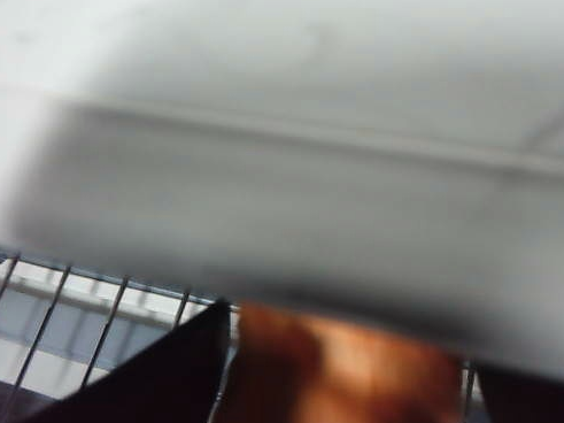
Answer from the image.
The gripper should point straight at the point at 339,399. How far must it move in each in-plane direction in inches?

0.1 inches left, then 0.2 inches down

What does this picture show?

It is a blurry close-up of an orange-brown object between dark gripper fingers, with a grey surface above and metal wires at the lower left.

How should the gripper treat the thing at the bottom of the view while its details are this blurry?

Hold it gently, without squeezing hard.

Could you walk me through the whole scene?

A blurry pale grey surface fills most of the upper part of the view. Below it, an out-of-focus orange-brown object sits between two dark gripper fingers. Thin metal wires run in parallel at the lower left, with pale and bluish-grey areas behind them.

